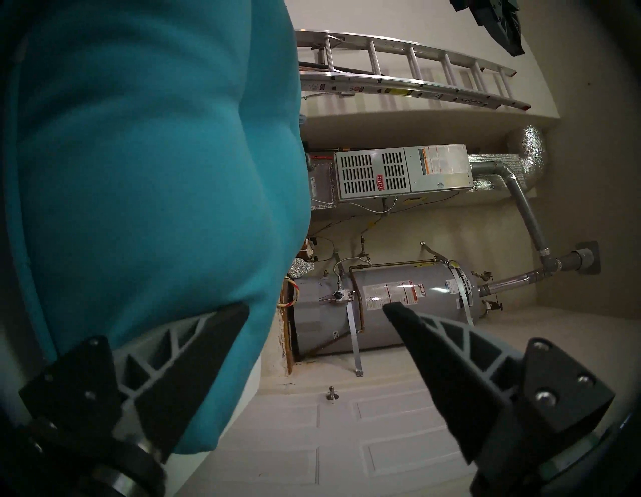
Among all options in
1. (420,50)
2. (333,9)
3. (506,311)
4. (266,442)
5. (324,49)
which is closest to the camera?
(266,442)

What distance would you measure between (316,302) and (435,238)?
4.641 feet

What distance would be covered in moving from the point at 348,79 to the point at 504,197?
5.775 feet

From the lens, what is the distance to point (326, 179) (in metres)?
1.776

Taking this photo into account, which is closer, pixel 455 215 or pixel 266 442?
pixel 266 442

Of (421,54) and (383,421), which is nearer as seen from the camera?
(383,421)

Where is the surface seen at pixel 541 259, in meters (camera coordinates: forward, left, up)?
(1.622, -1.736, -0.135)

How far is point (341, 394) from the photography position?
134.2 centimetres

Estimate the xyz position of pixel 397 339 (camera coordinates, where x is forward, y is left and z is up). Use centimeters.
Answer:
(178.8, -60.8, -74.2)

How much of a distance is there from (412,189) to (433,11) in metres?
1.734

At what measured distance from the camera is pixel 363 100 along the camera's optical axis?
1.700 meters

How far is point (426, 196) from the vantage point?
180.1 centimetres

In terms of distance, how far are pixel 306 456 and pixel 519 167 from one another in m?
2.561

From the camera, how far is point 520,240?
2.306m

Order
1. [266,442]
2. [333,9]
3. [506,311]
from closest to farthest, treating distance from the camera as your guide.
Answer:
[266,442] → [333,9] → [506,311]

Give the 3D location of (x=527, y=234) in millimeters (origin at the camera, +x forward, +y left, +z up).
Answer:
(2305, -2247, 76)

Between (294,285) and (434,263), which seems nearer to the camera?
(294,285)

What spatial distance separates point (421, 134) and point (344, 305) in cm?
158.2

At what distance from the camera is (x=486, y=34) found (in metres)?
1.734

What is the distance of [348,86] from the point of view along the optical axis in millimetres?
1442

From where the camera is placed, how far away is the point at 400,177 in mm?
1670

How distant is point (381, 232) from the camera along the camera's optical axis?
2311 mm

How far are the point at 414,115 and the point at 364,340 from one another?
5.717ft
